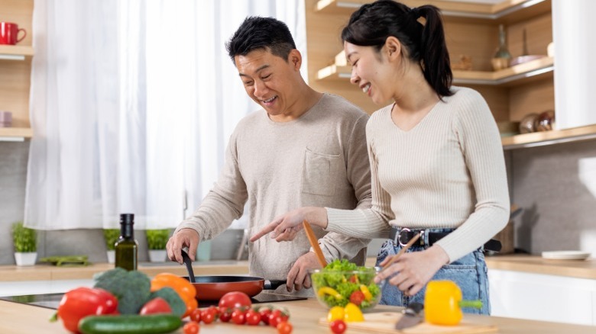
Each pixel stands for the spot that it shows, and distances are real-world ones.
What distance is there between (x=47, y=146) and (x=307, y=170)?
200cm

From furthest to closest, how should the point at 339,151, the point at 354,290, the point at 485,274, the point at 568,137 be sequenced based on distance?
the point at 568,137
the point at 339,151
the point at 485,274
the point at 354,290

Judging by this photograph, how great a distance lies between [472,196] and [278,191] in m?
0.79

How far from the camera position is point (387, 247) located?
2.21 m

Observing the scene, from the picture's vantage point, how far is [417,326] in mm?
1536

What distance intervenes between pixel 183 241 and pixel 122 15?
215 centimetres

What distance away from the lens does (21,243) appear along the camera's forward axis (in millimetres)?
4051

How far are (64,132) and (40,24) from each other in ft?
1.81

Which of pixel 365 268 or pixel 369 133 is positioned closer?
pixel 365 268

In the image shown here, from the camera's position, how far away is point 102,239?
432 cm

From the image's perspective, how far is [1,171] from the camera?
4.18 metres

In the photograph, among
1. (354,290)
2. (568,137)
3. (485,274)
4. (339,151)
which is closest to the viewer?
(354,290)

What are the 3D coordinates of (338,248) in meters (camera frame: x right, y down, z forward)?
(0.12, 0.24, 2.39)

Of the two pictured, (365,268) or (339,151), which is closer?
(365,268)

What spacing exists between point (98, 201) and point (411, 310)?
2.87 m

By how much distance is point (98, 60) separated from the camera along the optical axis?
4203 millimetres

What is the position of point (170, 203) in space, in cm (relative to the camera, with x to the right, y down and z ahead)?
(-66, 19, 427)

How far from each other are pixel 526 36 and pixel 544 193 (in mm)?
919

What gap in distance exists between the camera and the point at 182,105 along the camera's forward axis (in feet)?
14.2

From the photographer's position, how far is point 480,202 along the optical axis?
6.39 ft

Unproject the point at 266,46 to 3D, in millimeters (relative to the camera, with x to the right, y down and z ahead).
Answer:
(-99, -377, 2588)

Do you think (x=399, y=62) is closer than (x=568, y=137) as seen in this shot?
Yes

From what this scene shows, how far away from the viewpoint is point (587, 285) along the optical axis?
3.42m
